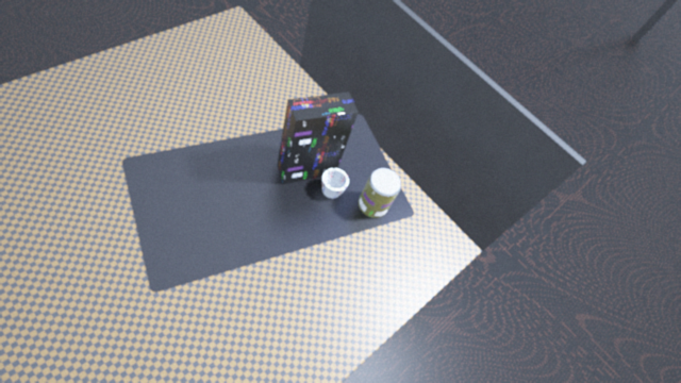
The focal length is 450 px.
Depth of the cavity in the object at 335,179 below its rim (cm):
5
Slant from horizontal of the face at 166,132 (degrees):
0
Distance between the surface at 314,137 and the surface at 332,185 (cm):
18
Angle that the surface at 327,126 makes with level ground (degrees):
90
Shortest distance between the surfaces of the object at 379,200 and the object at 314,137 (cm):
8
